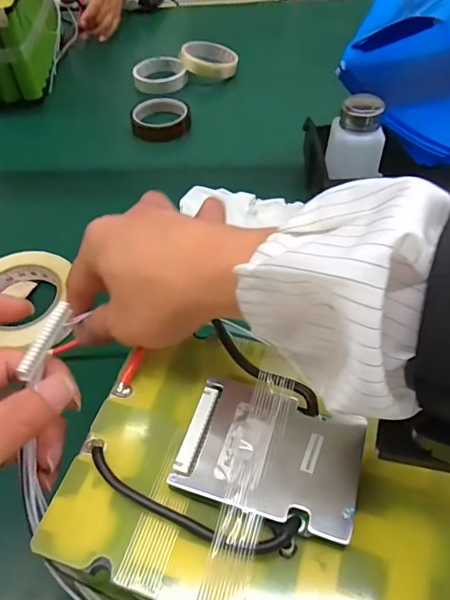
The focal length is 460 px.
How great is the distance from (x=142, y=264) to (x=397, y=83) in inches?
18.36

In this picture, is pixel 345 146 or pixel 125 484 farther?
pixel 345 146

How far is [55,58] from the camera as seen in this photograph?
0.849m

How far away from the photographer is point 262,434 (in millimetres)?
214

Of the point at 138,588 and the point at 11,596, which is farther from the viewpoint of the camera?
the point at 11,596

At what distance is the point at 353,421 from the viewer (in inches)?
8.75

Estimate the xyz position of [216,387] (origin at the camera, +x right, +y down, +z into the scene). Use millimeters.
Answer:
(-5, 46, 233)

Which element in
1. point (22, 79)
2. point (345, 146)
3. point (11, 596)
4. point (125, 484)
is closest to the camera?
point (125, 484)

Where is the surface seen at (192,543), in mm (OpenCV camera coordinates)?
(-15, 107, 193)

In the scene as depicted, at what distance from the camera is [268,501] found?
19.3 cm

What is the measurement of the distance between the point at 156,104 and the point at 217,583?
680 millimetres

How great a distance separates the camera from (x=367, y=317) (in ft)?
0.431

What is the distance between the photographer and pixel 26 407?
0.638ft

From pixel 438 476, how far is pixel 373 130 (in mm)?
364

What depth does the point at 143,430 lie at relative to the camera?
0.231 metres

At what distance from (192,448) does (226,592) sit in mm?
61

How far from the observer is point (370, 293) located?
0.429 feet

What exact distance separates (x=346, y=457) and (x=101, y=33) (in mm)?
954

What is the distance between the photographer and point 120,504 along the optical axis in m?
0.203

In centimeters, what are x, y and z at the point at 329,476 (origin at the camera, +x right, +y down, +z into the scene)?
(4.6, 7.9, 20.1)

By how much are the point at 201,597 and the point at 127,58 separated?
98.1cm

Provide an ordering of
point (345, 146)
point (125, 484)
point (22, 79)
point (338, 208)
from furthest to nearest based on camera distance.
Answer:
point (22, 79)
point (345, 146)
point (125, 484)
point (338, 208)

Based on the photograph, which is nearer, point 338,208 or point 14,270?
point 338,208
